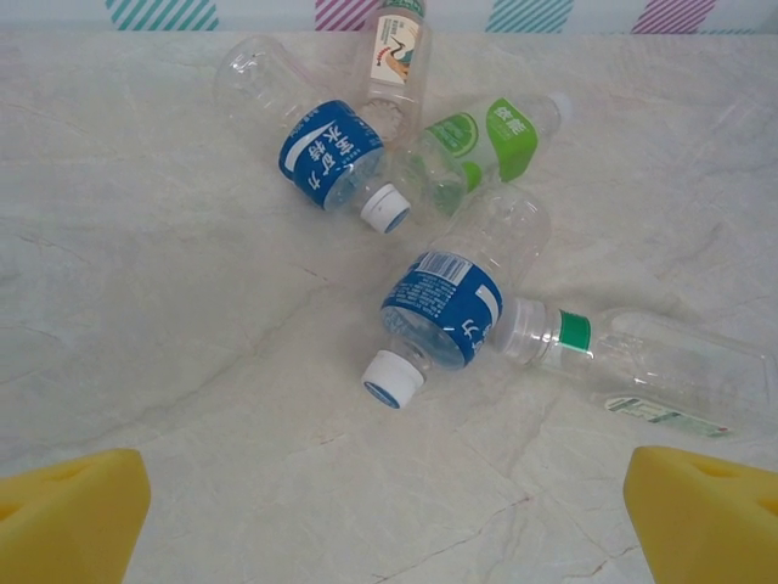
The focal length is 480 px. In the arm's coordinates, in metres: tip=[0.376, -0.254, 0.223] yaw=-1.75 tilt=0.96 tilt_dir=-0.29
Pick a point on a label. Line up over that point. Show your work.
Label: pixel (331, 139)
Spot straight below the gripper: (326, 524)
Offset right in the image ≈ -0.013 m
Offset up in the image ≈ 0.222 m
Image right, in the arm's axes = (cos(yaw), sin(yaw)) = (cos(-1.75), sin(-1.75)) = (-0.178, -0.984)
Image up, in the arm's axes = (-sin(yaw), cos(yaw)) = (0.984, -0.178)
Move = offset right × image right + offset up × image up = -0.013 × (-0.178, -0.984) + 0.222 × (0.984, -0.178) = (0.221, -0.027) m
Target = tip + move = (0.376, -0.254) + (0.221, -0.027) = (0.597, -0.281) m
Length of the move = √(0.221² + (-0.027)²) = 0.223 m
Lined up before the move (within 0.02 m)? 0.223 ≥ 0.02, so no
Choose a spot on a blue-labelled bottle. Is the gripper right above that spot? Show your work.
Blue-labelled bottle: pixel (441, 309)
Spot straight below the gripper: (326, 524)
Offset right in the image ≈ 0.053 m
Offset up in the image ≈ 0.103 m
Image right, in the arm's axes = (cos(yaw), sin(yaw)) = (cos(-1.75), sin(-1.75)) = (-0.178, -0.984)
Image up, in the arm's axes = (-sin(yaw), cos(yaw)) = (0.984, -0.178)
Move = offset right × image right + offset up × image up = 0.053 × (-0.178, -0.984) + 0.103 × (0.984, -0.178) = (0.092, -0.070) m
Target = tip + move = (0.376, -0.254) + (0.092, -0.070) = (0.468, -0.324) m
Length of the move = √(0.092² + (-0.070)²) = 0.116 m
Lined up (within 0.02 m)? 0.116 ≥ 0.02, so no
